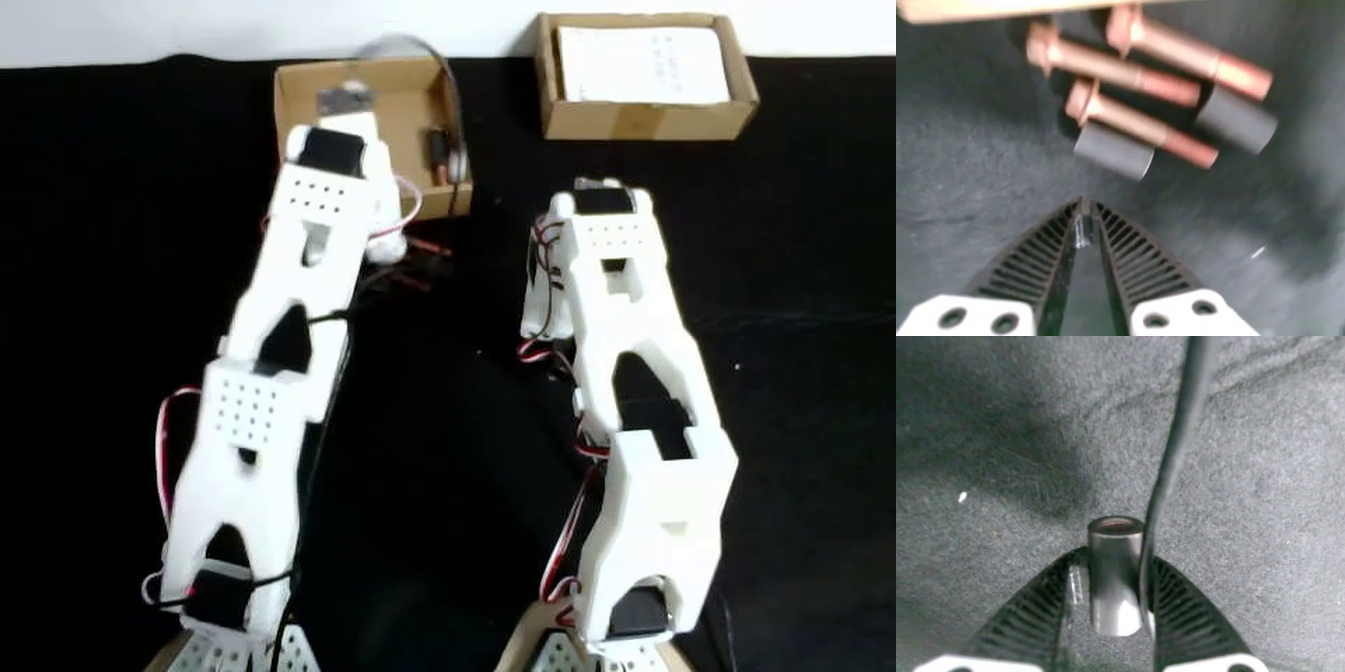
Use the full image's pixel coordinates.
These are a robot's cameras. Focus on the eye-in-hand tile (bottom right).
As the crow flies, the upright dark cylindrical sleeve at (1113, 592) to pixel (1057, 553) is 0.06 m.
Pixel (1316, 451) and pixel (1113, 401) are 0.08 m apart.
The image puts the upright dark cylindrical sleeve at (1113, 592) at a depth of 0.11 m.
